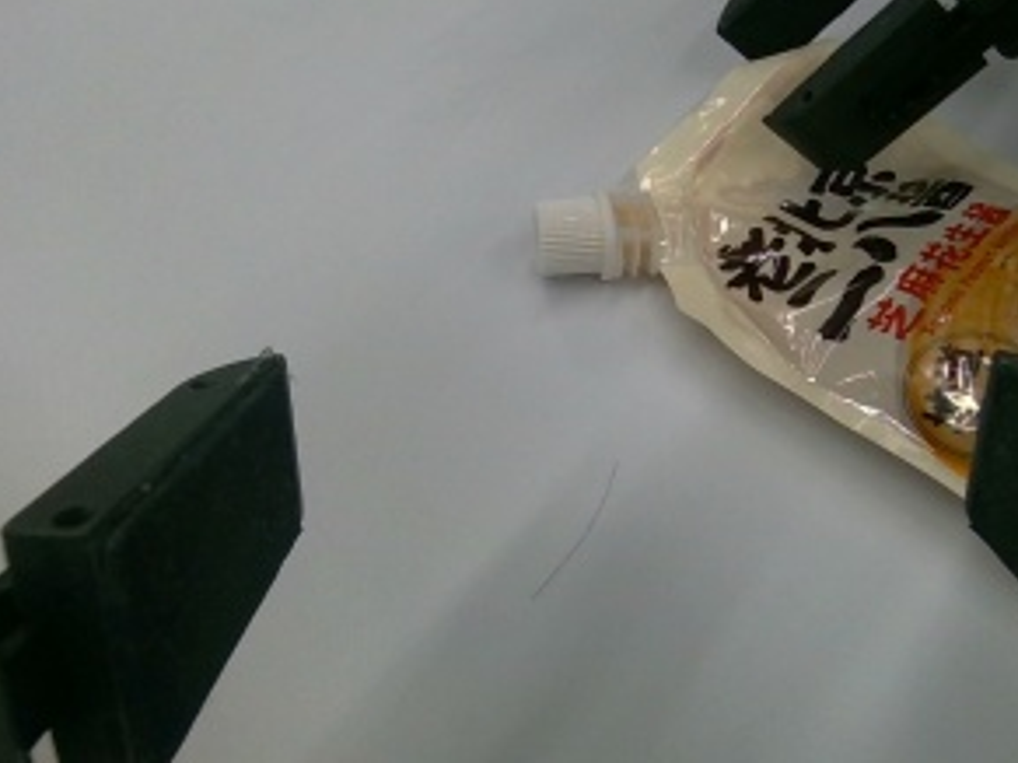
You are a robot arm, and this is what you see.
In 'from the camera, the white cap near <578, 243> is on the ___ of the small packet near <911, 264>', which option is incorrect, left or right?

Right

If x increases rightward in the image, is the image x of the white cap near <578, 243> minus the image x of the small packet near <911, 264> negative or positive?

Negative

